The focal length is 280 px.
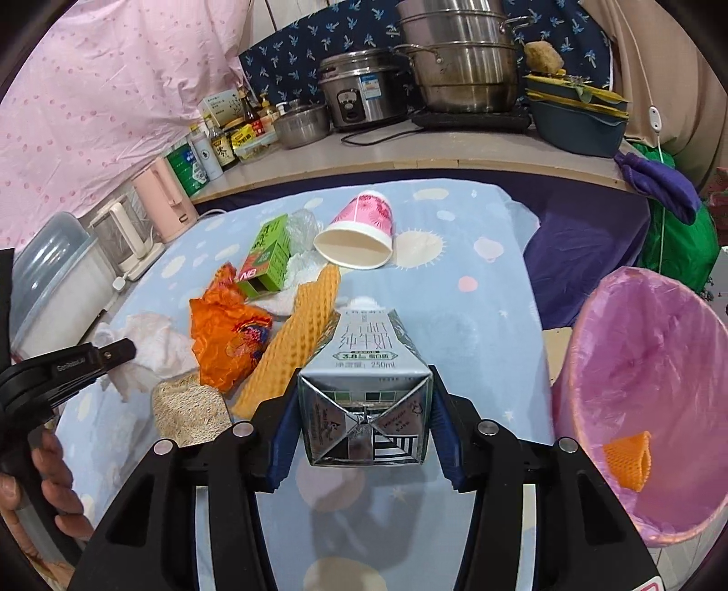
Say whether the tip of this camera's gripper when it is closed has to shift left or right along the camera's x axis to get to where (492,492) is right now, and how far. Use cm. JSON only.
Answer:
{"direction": "right", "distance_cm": 2.9}

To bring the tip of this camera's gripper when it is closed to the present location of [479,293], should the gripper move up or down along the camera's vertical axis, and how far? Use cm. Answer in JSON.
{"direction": "up", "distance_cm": 4.8}

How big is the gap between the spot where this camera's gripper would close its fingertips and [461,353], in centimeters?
10.8

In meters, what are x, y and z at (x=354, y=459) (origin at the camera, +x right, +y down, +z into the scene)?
(-0.004, 0.057, 0.093)

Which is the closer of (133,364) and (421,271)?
(133,364)

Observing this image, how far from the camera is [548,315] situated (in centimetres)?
64.5

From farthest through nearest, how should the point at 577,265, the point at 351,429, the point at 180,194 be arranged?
1. the point at 180,194
2. the point at 577,265
3. the point at 351,429

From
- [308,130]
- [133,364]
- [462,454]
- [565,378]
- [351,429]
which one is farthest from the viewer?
[308,130]

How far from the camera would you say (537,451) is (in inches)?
2.61

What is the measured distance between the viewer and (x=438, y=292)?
0.254m

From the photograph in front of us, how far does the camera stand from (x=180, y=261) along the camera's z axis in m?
0.457

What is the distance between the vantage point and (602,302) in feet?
0.576

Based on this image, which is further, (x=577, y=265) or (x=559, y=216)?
(x=577, y=265)

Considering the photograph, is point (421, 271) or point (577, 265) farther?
point (577, 265)

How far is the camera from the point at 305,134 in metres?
0.745

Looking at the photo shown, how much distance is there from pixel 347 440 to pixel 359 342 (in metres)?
0.041

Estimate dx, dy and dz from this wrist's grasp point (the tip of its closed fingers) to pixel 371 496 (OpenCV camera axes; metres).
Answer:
(0.002, 0.084, 0.019)

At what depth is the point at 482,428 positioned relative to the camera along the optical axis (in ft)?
0.242

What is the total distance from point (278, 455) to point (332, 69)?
897 mm

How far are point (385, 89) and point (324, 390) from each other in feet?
2.760

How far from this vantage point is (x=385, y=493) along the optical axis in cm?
14.8

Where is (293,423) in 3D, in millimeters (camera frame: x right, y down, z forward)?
(-25, 41, 89)

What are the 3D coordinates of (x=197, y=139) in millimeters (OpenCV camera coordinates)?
(-592, -586, 735)

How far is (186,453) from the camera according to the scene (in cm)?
6.5

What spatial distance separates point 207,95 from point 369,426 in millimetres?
1367

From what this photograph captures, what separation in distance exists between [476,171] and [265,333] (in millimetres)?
408

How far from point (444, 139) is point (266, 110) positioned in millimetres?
809
